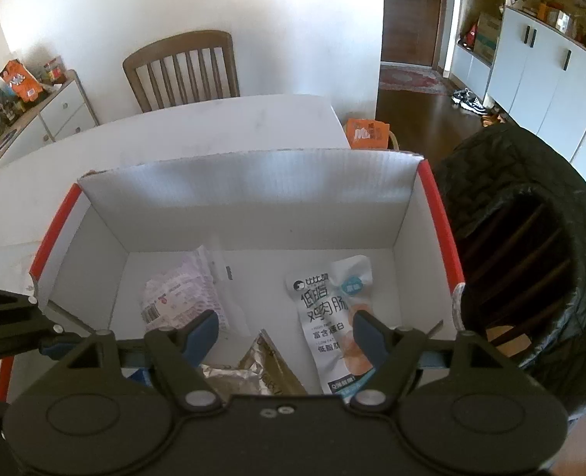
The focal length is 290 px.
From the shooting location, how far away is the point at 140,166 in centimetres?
18.8

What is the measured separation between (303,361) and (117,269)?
20.2 centimetres

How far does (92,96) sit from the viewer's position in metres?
0.966

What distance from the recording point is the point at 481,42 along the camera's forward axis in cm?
153.5

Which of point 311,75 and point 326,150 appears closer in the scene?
point 326,150

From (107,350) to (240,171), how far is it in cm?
14.8

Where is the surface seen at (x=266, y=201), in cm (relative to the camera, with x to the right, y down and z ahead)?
(-1.9, -2.7, 21.4)

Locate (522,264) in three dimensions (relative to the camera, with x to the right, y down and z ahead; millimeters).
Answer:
(411, 43, 392)

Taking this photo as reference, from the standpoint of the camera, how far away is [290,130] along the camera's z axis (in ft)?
1.269

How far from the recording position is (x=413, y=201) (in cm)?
19.2

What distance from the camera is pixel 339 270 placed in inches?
9.09

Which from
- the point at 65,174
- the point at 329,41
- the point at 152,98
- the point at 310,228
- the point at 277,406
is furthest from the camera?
the point at 152,98

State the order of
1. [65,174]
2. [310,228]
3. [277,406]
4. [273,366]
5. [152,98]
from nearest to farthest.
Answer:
1. [277,406]
2. [273,366]
3. [310,228]
4. [65,174]
5. [152,98]

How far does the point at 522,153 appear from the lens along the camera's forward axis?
1.104 feet

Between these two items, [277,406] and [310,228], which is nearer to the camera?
[277,406]

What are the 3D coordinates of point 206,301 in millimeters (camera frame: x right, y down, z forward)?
(-60, 44, 192)

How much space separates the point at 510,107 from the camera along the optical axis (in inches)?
58.19

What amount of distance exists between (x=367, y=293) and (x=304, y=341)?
64 millimetres

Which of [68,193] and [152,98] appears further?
[152,98]

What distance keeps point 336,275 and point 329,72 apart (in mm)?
1064

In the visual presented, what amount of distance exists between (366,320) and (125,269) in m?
0.255

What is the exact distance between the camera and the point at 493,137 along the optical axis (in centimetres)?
38.8

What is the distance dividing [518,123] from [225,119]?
208.1 cm
